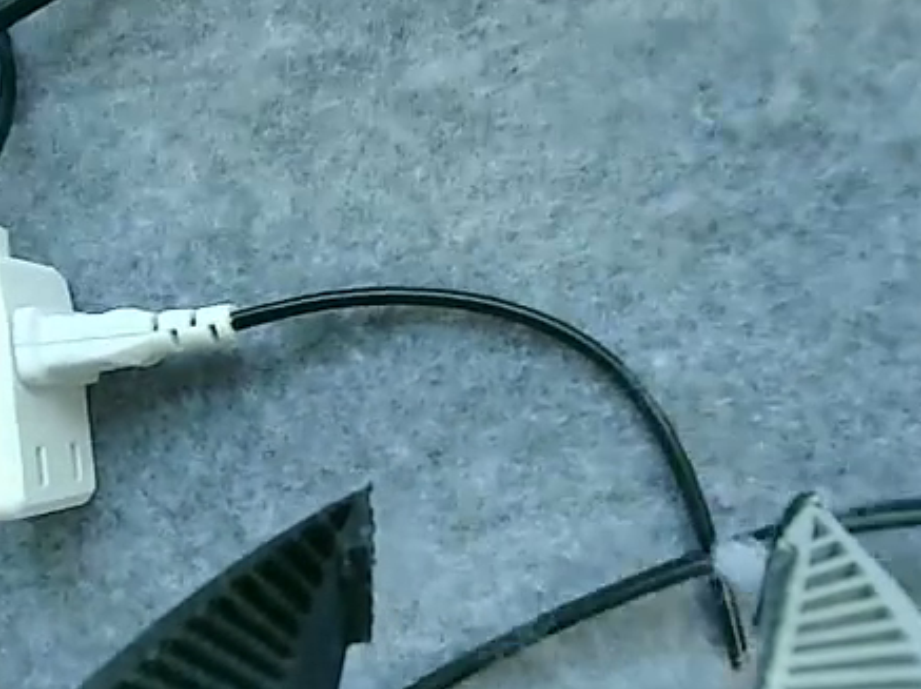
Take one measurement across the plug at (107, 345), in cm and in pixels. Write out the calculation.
Actual size ≈ 3.9 cm
Opposite edges: (13, 348), (232, 343)
Size in the image = √((232 − 13)² + (348 − 343)²) = 219 px
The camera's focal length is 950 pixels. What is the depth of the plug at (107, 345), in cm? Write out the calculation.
Distance = focal length × actual size ÷ size in the image = 950 × 3.9 ÷ 219 = 16.9 cm
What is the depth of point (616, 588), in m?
0.167
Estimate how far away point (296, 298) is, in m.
0.179
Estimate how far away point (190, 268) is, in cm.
19.4
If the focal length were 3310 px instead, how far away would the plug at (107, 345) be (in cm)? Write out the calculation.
Distance = focal length × actual size ÷ size in the image = 3310 × 3.9 ÷ 219 = 58.9 cm
